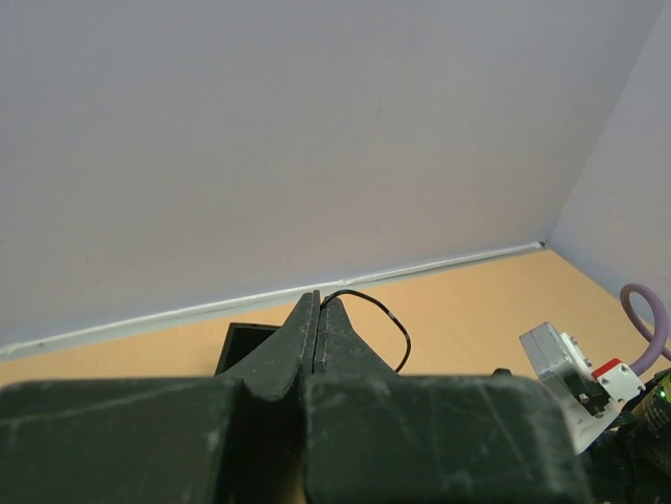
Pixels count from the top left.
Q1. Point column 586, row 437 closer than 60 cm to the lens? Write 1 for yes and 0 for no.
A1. 1

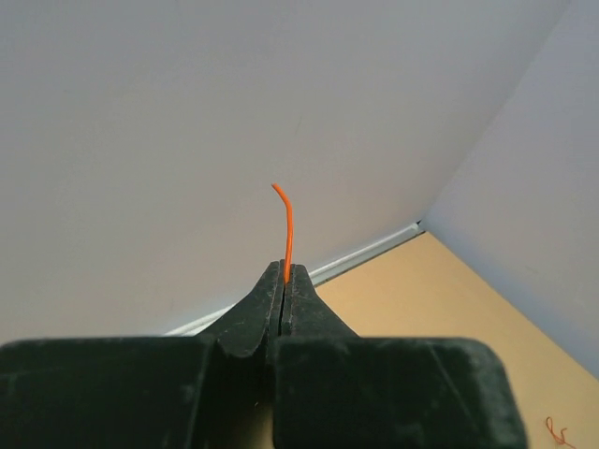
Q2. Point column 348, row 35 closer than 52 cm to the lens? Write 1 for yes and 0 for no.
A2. 1

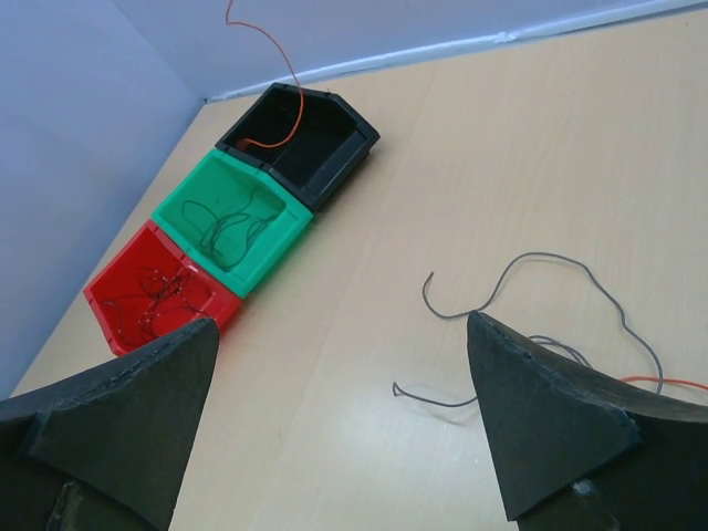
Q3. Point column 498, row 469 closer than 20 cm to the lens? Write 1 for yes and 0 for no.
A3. 1

